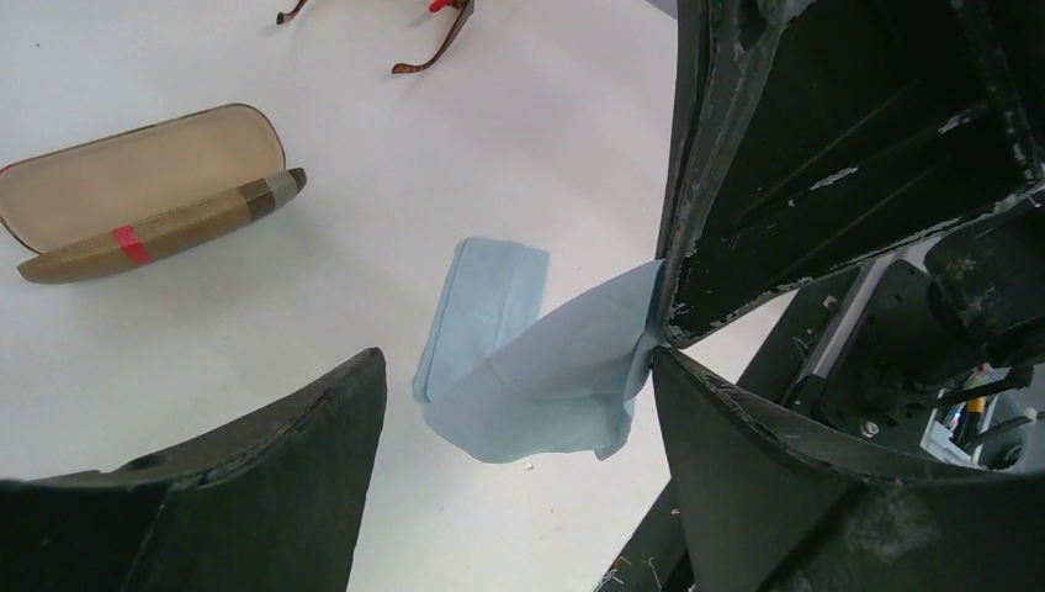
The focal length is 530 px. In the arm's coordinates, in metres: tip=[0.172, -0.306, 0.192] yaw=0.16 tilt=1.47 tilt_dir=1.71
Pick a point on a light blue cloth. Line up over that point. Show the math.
Light blue cloth: at (542, 397)
Going straight down, the gripper lands at: (459, 507)
Offset right in the picture: about 0.014 m
Offset up in the picture: about 0.004 m
Picture right, in the arm's axes = (cos(yaw), sin(yaw)) = (cos(0.16), sin(0.16)) = (0.987, 0.159)
Picture up, in the arm's axes = (-sin(yaw), cos(yaw)) = (-0.159, 0.987)
Move = offset right * picture right + offset up * picture up = 0.014 * (0.987, 0.159) + 0.004 * (-0.159, 0.987) = (0.013, 0.006) m
Goal = tip + move = (0.172, -0.306) + (0.013, 0.006) = (0.185, -0.300) m
Distance to move = sqrt(0.013^2 + 0.006^2) = 0.014 m
Lined up already (within 0.02 m)? 0.014 < 0.02, so yes
